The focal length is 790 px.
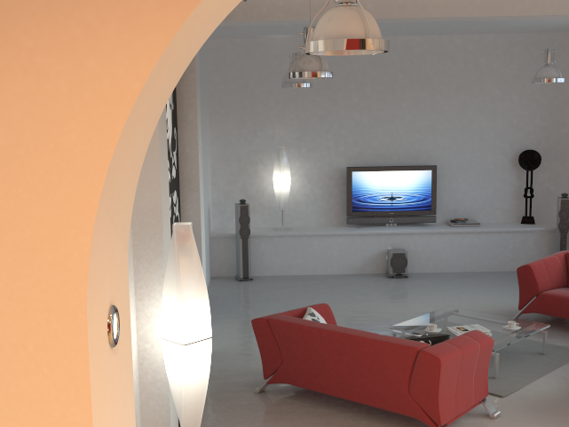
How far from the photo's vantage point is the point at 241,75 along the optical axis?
11.9m

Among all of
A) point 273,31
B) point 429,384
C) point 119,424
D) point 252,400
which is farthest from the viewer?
point 273,31

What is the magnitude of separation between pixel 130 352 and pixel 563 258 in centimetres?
801

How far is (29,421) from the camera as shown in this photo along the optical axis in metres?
1.67

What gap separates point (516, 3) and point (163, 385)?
16.5 feet

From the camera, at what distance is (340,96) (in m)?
12.0

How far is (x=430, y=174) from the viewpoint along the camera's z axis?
39.2 feet

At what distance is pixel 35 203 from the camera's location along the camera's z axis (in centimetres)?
161

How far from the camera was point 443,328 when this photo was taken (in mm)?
7779

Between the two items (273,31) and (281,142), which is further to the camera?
(281,142)

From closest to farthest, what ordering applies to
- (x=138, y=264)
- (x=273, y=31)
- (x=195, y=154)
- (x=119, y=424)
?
1. (x=119, y=424)
2. (x=138, y=264)
3. (x=195, y=154)
4. (x=273, y=31)

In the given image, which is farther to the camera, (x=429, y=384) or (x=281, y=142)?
(x=281, y=142)

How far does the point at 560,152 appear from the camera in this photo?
12184mm

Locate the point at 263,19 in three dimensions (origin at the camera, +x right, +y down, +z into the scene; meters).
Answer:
(-0.21, -1.86, 7.63)

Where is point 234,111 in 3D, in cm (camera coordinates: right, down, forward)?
(-76, -155, 1199)

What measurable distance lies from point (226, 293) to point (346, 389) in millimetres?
4610

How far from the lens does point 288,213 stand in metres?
12.2

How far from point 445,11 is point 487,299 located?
13.3 ft

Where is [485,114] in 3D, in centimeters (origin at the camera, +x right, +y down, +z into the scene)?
(305, -151, 1209)

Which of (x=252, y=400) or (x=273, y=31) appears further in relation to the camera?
(x=273, y=31)

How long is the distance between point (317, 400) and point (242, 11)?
372 centimetres

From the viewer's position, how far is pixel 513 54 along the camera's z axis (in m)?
12.0

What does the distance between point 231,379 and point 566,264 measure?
14.4 feet
